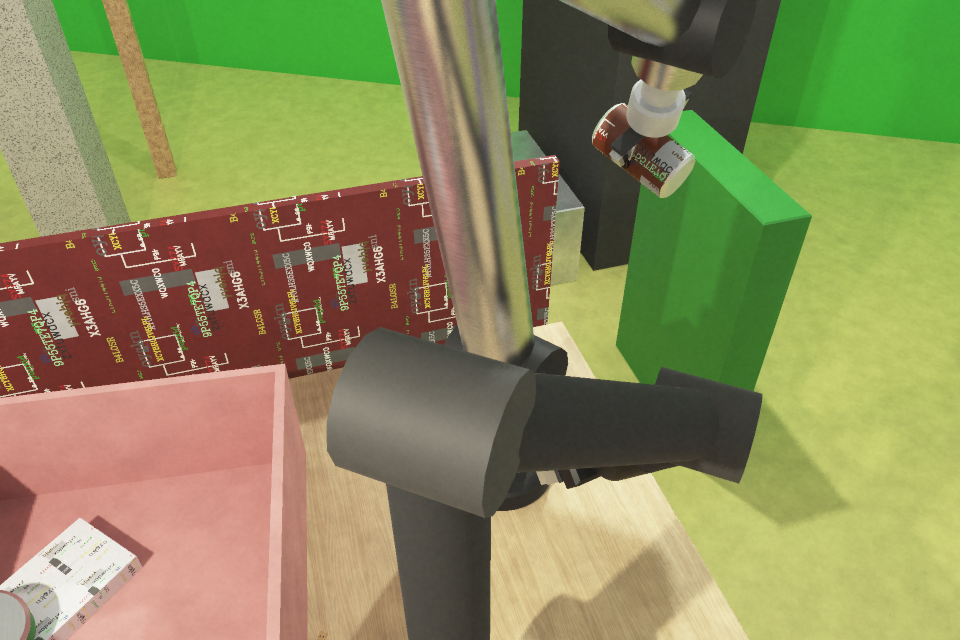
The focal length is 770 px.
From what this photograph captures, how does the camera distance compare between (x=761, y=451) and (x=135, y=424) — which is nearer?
(x=135, y=424)

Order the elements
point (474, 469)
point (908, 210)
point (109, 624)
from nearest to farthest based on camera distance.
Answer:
point (474, 469)
point (109, 624)
point (908, 210)

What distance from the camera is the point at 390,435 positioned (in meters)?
0.377

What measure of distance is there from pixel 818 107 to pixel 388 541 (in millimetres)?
3453

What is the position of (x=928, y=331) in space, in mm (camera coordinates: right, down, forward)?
(1527, 39, 2630)

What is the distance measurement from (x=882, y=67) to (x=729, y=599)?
2.693 meters

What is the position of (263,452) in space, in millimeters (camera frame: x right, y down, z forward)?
(-284, 174, 1014)

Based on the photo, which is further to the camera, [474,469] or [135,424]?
[135,424]

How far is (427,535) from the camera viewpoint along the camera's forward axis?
43.2cm

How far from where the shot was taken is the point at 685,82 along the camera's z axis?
823mm

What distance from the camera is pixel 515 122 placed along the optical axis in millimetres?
3778

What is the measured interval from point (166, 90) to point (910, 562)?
12.784 ft

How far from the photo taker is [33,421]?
91.0 cm

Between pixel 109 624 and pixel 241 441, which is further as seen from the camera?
pixel 241 441

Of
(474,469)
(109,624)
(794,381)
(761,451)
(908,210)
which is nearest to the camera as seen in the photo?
(474,469)

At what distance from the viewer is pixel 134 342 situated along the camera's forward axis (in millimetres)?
1130

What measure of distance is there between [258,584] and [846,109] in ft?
11.865

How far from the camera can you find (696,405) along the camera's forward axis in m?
0.604

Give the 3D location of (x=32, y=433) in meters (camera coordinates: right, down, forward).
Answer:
(-0.534, 0.135, 0.922)

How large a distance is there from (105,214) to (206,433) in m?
1.930

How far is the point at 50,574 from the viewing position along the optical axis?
88.0 centimetres

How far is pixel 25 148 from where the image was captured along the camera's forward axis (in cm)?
236.4

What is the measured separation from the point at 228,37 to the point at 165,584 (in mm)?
3862
